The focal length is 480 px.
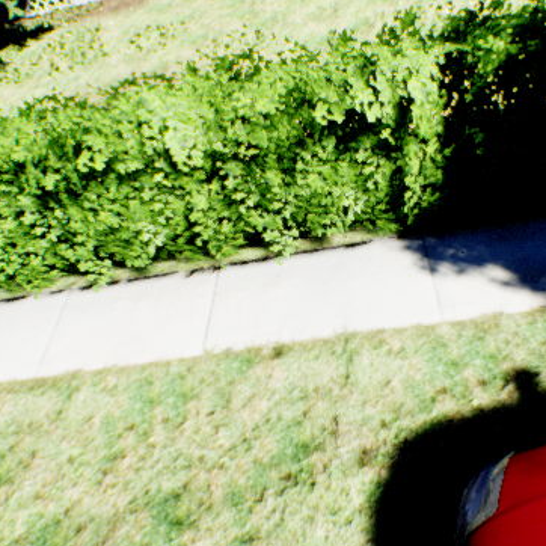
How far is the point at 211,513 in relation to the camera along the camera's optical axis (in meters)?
3.55

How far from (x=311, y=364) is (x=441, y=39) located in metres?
3.03

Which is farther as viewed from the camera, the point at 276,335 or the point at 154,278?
the point at 154,278

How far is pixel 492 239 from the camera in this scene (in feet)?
15.0

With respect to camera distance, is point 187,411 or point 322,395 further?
point 187,411

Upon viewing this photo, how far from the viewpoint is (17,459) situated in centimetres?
443

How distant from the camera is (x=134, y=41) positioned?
11.5 metres

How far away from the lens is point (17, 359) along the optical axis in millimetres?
5331

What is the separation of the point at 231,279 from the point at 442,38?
3.04 metres

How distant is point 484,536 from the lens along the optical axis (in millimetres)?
2233

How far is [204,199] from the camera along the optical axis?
16.1 ft

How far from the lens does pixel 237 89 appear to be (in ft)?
15.8

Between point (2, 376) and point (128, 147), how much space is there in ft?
8.79

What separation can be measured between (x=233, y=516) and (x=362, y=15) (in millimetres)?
9169

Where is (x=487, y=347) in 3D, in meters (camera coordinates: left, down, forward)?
(-1.79, 0.62, 3.78)

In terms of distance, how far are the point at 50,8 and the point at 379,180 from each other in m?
14.8

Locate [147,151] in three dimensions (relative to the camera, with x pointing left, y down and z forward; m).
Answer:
(1.10, -1.08, 4.63)

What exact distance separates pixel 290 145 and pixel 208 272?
1.70m

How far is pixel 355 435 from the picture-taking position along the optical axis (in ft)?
11.9

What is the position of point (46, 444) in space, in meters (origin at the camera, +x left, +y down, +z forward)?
(1.96, 1.52, 4.45)

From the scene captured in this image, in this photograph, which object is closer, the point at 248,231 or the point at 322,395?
the point at 322,395

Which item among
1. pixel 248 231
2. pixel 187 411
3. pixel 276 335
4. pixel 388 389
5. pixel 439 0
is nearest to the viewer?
pixel 388 389

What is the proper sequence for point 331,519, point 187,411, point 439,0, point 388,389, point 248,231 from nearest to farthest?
point 331,519, point 388,389, point 187,411, point 248,231, point 439,0
